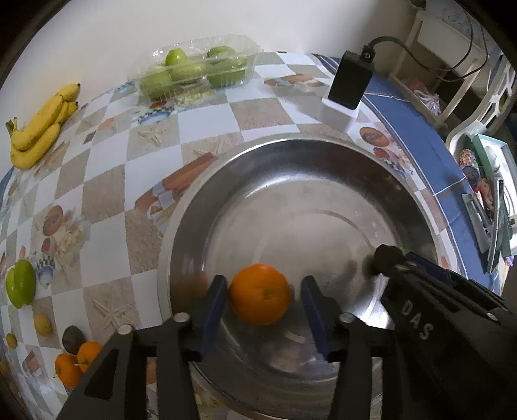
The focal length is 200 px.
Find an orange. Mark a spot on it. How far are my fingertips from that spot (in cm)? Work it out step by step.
Where the fingertips would meet: at (261, 279), depth ≈ 13.1 cm
Orange: at (259, 290), depth ≈ 10.9 cm
Forward = object depth - fingertip depth = 10.9 - 13.1 = -2.2 cm
Right of the fingertips ≈ -0.1 cm
Down from the fingertips ≈ 0.1 cm
Distance = √(forward² + right² + down²) = √((-2.2)² + (-0.1)² + 0.1²) = 2.2 cm
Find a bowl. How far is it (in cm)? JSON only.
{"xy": [300, 204], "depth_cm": 17.2}
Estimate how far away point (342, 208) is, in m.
0.17
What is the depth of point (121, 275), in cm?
13.7
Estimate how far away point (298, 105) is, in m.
0.23
